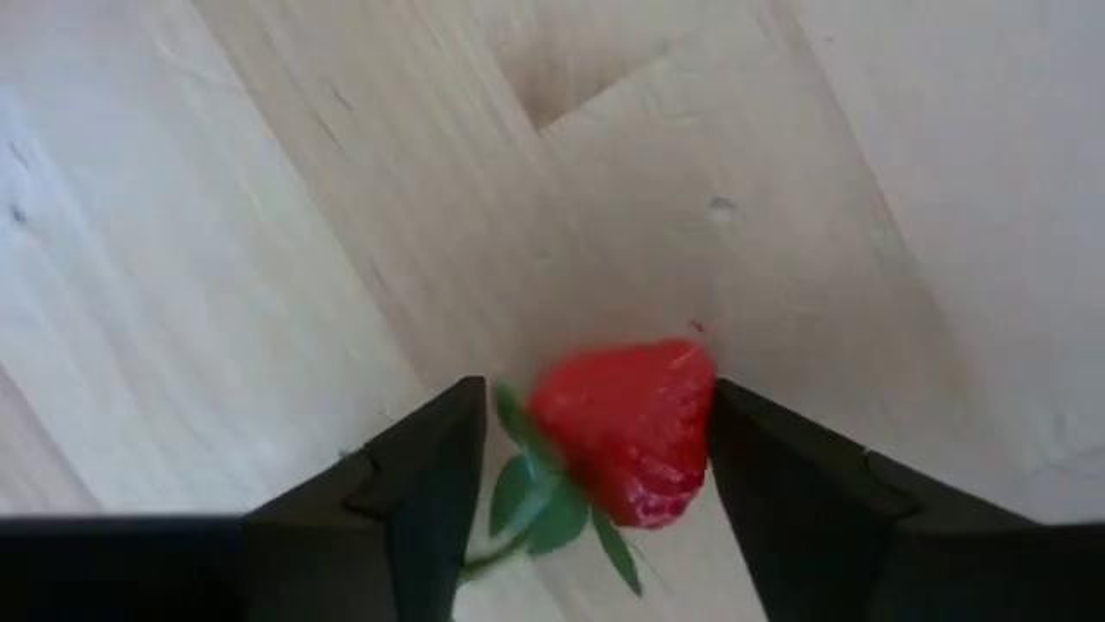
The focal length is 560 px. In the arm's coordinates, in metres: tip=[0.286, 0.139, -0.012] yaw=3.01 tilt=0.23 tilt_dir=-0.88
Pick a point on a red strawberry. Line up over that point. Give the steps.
Red strawberry: pixel (627, 427)
Spot straight below the gripper: (603, 404)
Gap right in the picture ≈ 0.005 m
Gap up in the picture ≈ 0.001 m
Picture right, in the arm's axes = (cos(yaw), sin(yaw)) = (cos(3.01), sin(3.01)) = (-0.991, 0.131)
Picture up, in the arm's axes = (-sin(yaw), cos(yaw)) = (-0.131, -0.991)
Move = gap right × picture right + gap up × picture up = 0.005 × (-0.991, 0.131) + 0.001 × (-0.131, -0.991) = (-0.005, 0.000) m
New position = tip + move = (0.286, 0.139) + (-0.005, 0.000) = (0.281, 0.139) m
Distance to move = √((-0.005)² + 0.000²) = 0.005 m
Lined up before moving (within 0.02 m)? 0.005 < 0.02, so yes
